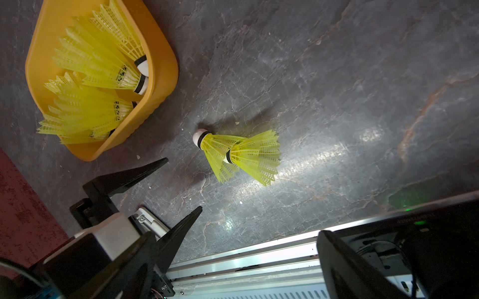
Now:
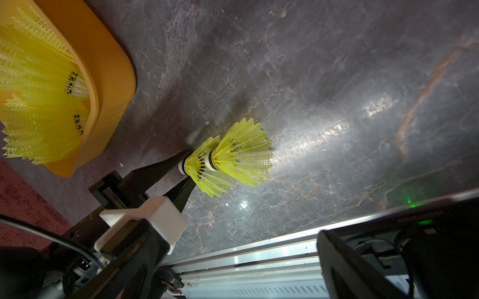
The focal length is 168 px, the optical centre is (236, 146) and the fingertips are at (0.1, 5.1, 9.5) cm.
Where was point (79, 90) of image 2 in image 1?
[128, 79]
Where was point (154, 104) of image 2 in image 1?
[189, 102]
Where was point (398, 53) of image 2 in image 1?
[403, 82]
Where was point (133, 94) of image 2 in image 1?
[172, 90]
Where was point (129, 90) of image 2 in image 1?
[172, 86]
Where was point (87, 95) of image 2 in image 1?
[132, 84]
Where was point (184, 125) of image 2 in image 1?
[214, 123]
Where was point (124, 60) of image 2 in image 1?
[174, 60]
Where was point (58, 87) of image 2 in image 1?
[113, 73]
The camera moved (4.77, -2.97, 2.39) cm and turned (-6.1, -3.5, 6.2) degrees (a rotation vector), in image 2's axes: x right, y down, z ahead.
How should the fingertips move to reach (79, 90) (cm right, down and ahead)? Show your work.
Same point in image 1: (128, 79)
Lens distortion: small
Corrected for the turn = (128, 79) rotated by (6.1, 3.5, -6.2) degrees = (130, 72)
Shift in x = 130 − 79 = 51 px
Pixels from centre = 130 − 236 = -106 px
Depth = (focal length × move right − pixels from centre × move ahead) / shift = (168 × 4.77 − (-106) × 2.39) / 51 = (801.36 − (-253.34)) / 51 = 1054.7 / 51 = 20.7 cm
Right of the camera ≈ -19.3 cm
Down from the camera ≈ -6.4 cm
Offset = (right, down, depth) − fingertips = (-19.3, -6.4, 20.7) − (0.1, 5.1, 9.5) = (-19.4, -11.5, 11.2) cm
Is that point where the fingertips would close? no
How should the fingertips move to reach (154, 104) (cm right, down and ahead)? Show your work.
Same point in image 1: (189, 102)
Lens distortion: small
Corrected for the turn = (189, 102) rotated by (6.1, 3.5, -6.2) degrees = (193, 88)
Shift in x = 193 − 154 = 39 px
Pixels from centre = 193 − 236 = -43 px
Depth = (focal length × move right − pixels from centre × move ahead) / shift = (168 × 4.77 − (-43) × 2.39) / 39 = (801.36 − (-102.77)) / 39 = 904.13 / 39 = 23.2 cm
Right of the camera ≈ -11.3 cm
Down from the camera ≈ -5.4 cm
Offset = (right, down, depth) − fingertips = (-11.3, -5.4, 23.2) − (0.1, 5.1, 9.5) = (-11.4, -10.5, 13.7) cm
Is that point where the fingertips would close? no
